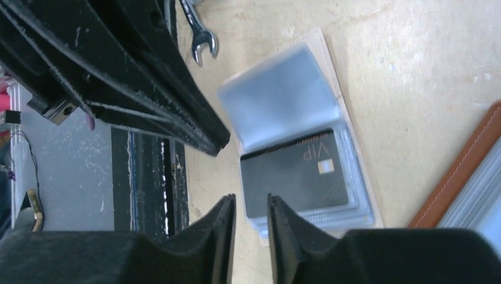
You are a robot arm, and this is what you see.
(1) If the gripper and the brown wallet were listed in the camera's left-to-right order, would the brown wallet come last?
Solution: Yes
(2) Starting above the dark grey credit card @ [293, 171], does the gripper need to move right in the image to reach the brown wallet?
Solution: Yes
